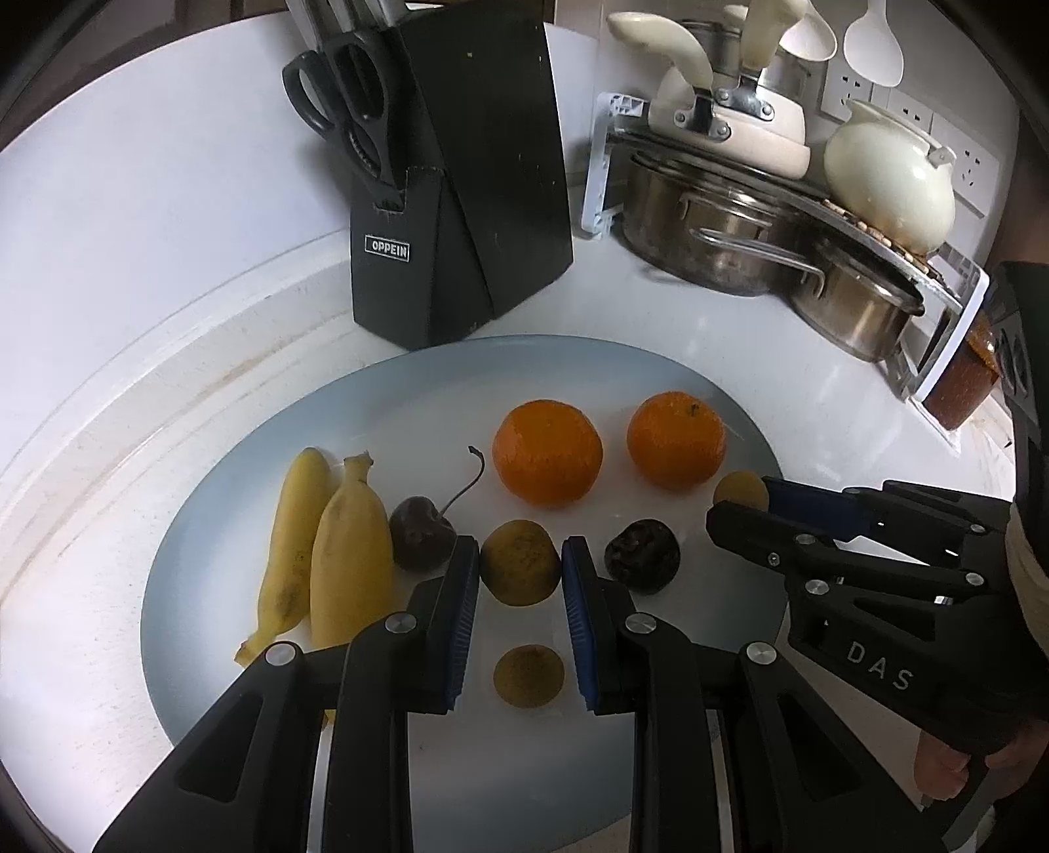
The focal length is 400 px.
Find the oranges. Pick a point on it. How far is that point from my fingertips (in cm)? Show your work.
Where the fingertips would meet: at (518, 550), depth ≈ 13.1 cm
Oranges: at (548, 453), depth ≈ 15.6 cm
Forward = object depth − fingertip depth = 15.6 − 13.1 = 2.5 cm
Right of the fingertips ≈ 1.2 cm
Down from the fingertips ≈ -3.1 cm
Straight-line distance = √(forward² + right² + down²) = √(2.5² + 1.2² + (-3.1)²) = 4.2 cm
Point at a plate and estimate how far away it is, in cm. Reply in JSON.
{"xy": [197, 558], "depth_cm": 13.4}
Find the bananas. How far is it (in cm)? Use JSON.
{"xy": [348, 558], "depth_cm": 12.3}
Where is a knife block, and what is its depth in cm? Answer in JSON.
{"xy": [459, 197], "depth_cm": 18.2}
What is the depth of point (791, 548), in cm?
10.3
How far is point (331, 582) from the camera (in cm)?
11.8
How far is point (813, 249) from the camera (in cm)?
28.5
